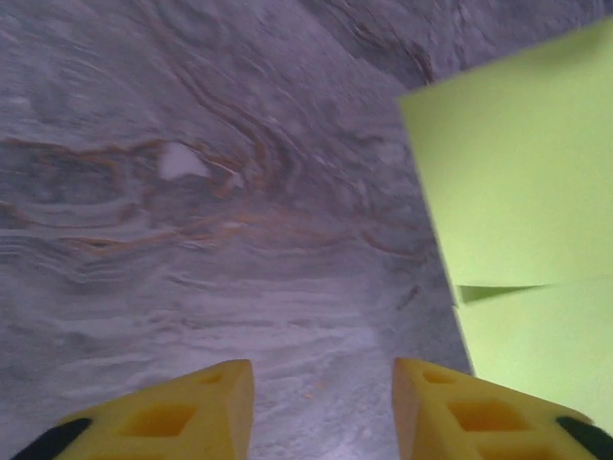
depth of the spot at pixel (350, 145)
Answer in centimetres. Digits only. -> 23.8
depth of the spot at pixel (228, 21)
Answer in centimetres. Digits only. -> 21.5
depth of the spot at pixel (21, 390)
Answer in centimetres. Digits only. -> 14.0
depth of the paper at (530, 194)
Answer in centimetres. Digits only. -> 15.9
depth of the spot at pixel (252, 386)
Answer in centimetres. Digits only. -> 9.4
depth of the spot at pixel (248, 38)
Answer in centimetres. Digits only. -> 21.9
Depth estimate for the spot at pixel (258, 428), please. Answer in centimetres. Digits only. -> 17.6
